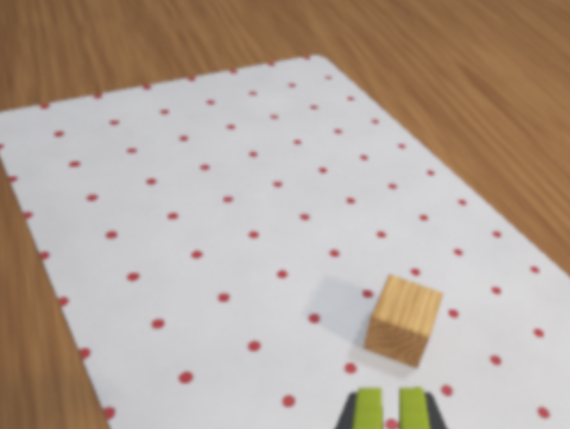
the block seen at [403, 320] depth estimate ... 24 cm
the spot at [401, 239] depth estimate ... 32 cm
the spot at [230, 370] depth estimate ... 26 cm
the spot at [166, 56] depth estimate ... 46 cm
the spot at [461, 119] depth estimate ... 42 cm
